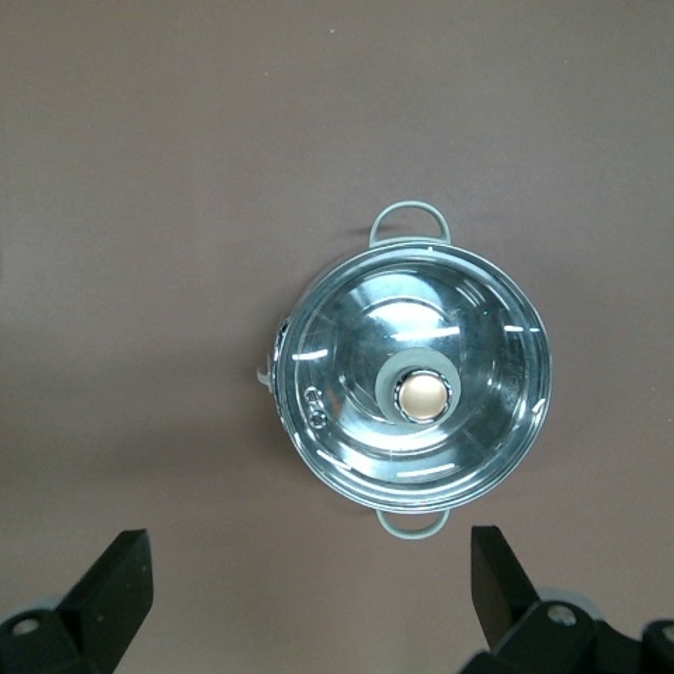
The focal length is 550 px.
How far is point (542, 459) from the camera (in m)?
0.62
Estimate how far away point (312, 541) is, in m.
0.63
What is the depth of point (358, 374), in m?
0.56
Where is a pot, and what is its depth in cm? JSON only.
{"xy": [407, 378], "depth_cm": 43.2}
